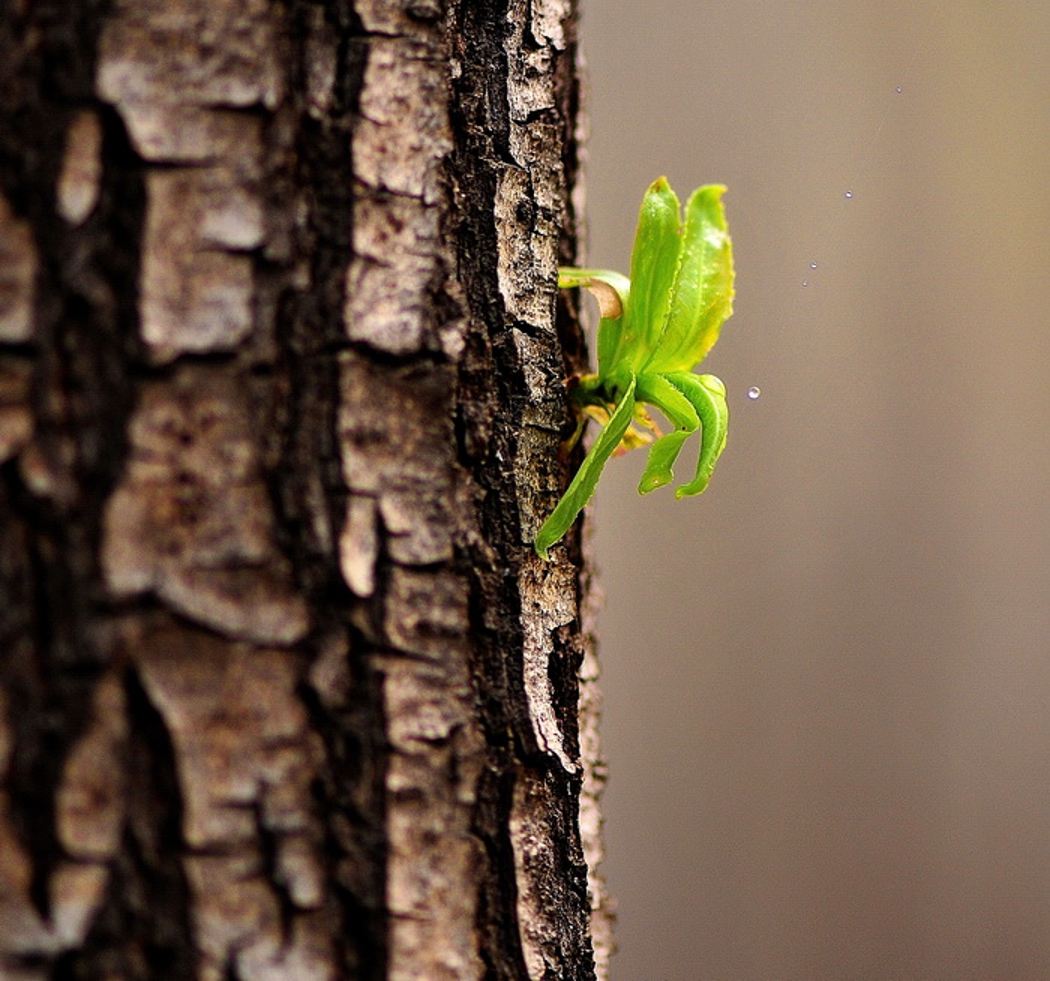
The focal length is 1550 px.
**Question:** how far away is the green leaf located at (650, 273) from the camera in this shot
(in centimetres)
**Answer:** 19.9 centimetres.

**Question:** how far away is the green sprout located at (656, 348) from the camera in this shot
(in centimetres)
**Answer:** 19.9 centimetres.

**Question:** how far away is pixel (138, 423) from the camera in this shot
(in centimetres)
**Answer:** 15.6 centimetres.

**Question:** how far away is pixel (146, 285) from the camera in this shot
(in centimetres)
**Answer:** 15.7 centimetres.

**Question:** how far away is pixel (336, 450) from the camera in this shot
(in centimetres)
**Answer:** 16.6 centimetres.

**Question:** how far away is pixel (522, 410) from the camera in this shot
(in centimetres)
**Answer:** 18.9 centimetres.

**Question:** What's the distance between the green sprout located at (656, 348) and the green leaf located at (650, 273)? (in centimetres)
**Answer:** About 1.0 centimetres.

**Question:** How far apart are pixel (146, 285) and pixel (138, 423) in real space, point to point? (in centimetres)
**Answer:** I get 1.4 centimetres.

